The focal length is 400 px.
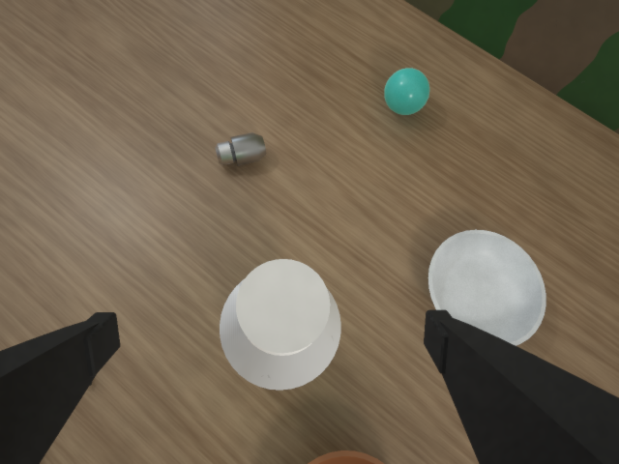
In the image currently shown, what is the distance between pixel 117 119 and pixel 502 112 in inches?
13.56

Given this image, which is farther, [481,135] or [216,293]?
[481,135]

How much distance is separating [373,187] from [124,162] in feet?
0.67

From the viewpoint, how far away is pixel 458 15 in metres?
0.56

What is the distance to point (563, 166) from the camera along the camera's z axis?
1.162 ft

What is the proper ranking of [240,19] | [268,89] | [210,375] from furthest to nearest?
1. [240,19]
2. [268,89]
3. [210,375]

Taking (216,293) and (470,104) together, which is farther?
(470,104)

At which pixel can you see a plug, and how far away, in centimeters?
[241,149], 30.8 centimeters

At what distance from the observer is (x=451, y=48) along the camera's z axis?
1.290 ft

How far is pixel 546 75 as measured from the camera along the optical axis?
1.777 ft

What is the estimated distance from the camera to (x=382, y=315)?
0.29 meters

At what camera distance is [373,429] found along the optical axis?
0.873 feet

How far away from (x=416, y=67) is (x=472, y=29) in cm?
25.5

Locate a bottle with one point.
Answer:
[280, 325]

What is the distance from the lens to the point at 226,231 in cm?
30.7

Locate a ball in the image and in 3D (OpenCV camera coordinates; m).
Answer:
(406,91), at (0.080, -0.116, 0.327)

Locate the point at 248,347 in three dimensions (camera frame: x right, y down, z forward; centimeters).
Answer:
(-2.3, 4.3, 14.6)

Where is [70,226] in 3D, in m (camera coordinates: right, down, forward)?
(-0.180, -0.004, 0.298)

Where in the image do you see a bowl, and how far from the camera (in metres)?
(488, 284), 0.305 metres

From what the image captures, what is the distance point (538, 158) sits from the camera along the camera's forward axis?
0.35 metres

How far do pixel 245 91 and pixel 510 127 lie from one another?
0.24 meters
